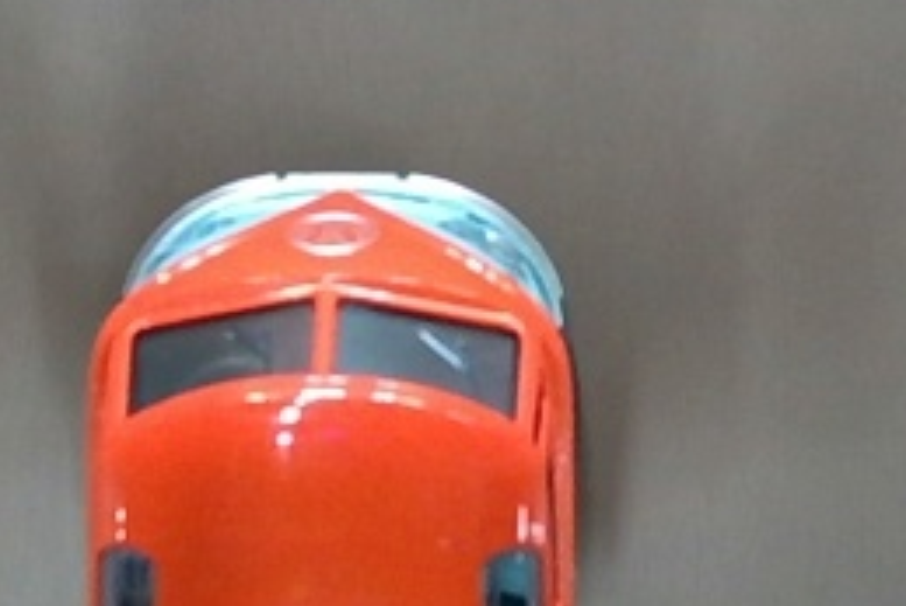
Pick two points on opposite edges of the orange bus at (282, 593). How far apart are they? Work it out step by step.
Real size: about 4.4 cm
Edge pixels: (92, 593), (571, 593)
Size in the image = 571 - 92 = 479 px
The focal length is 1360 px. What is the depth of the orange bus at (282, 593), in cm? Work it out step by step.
Depth = focal length * real size / size in the image = 1360 * 4.4 / 479 = 12.5 cm
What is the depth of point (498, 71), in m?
0.163
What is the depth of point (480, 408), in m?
0.119
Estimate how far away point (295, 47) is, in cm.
16.2
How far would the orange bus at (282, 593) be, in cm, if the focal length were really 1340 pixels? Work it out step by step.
Depth = focal length * real size / size in the image = 1340 * 4.4 / 479 = 12.3 cm
